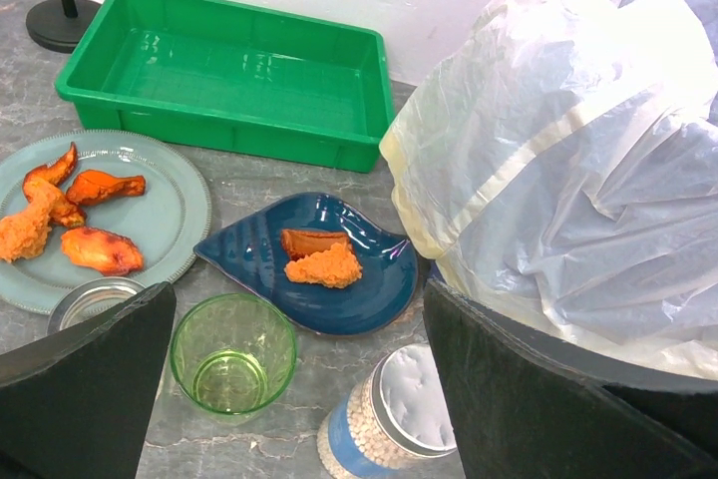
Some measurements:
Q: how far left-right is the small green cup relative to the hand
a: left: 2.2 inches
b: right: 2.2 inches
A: a
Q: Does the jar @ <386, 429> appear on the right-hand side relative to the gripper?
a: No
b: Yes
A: b
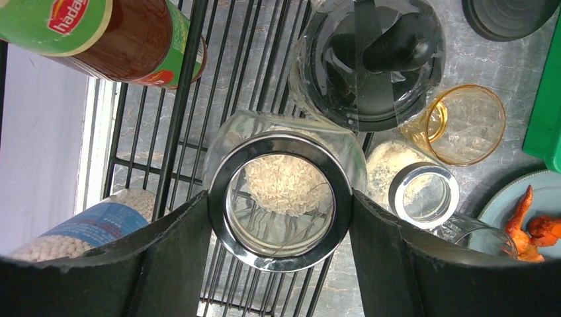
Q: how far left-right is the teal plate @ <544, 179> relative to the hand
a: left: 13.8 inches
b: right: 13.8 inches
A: b
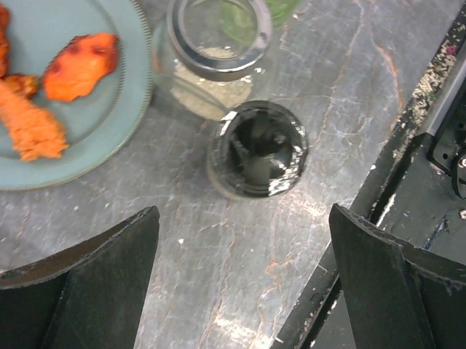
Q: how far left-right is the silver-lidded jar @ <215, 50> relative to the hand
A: left: 0.8 inches
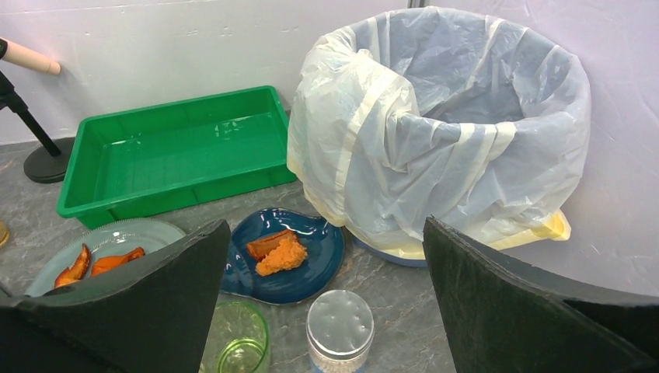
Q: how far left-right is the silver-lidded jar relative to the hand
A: right: 0.5 inches
